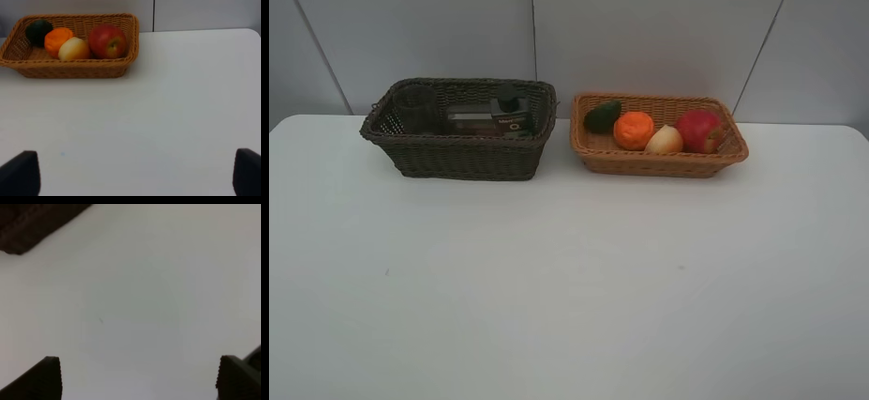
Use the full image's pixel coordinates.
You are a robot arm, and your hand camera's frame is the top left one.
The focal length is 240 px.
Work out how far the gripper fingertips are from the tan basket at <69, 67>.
The distance from the fingertips to the tan basket at <69, 67> is 42.6 cm.
